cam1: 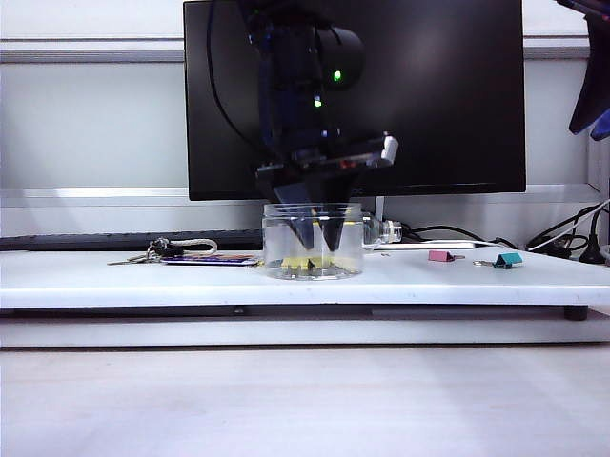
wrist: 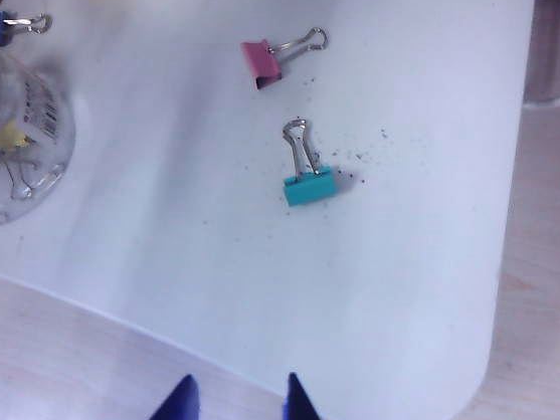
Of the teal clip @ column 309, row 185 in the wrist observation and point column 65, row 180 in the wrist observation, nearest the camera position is the teal clip @ column 309, row 185 in the wrist observation.
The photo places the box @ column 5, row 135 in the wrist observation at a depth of 25.3 cm.
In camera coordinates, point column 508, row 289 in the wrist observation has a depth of 26.3 cm.
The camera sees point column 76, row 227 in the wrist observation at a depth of 26.4 cm.
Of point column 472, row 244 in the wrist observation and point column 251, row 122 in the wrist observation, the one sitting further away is point column 251, row 122 in the wrist observation.
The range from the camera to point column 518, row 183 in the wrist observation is 27.8 cm.
